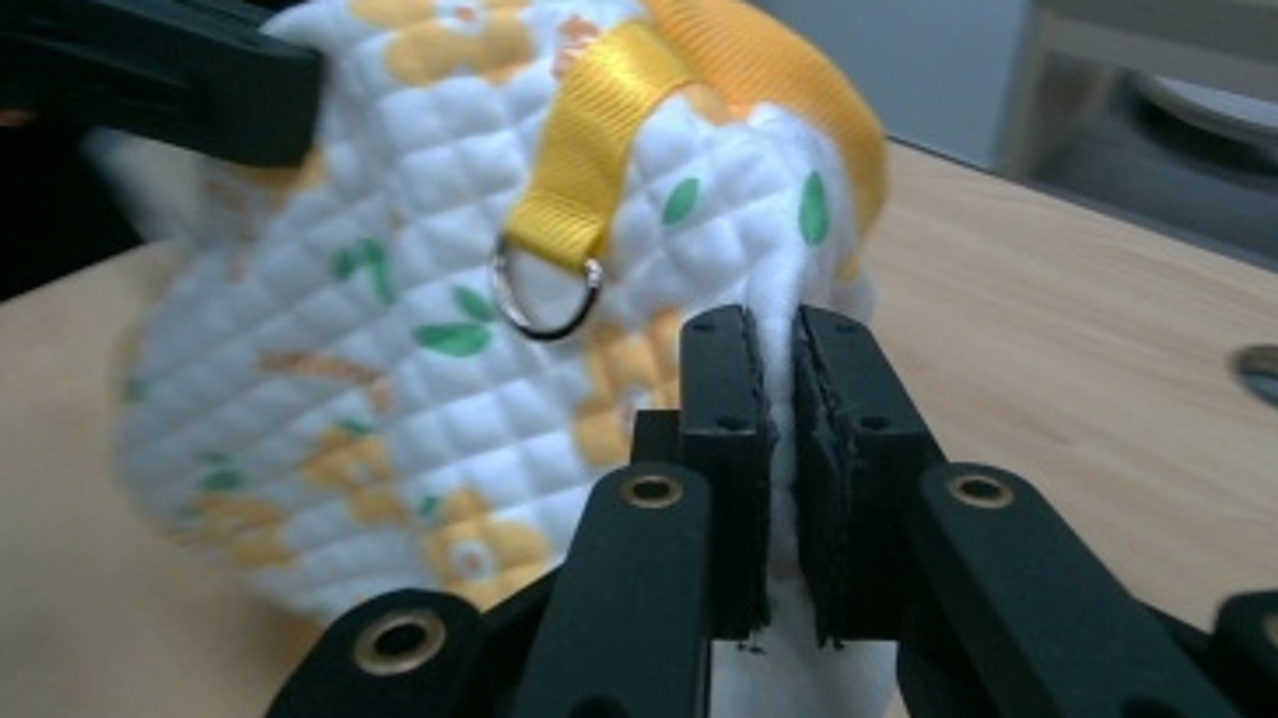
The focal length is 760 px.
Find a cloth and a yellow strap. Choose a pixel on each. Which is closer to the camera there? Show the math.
Cloth: at (372, 443), depth ≈ 17.8 cm
Yellow strap: at (628, 71), depth ≈ 12.4 cm
Compare the depths: 12.4 < 17.8
Closer: yellow strap
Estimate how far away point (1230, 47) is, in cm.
114.6
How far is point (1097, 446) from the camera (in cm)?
32.3
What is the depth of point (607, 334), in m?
0.138
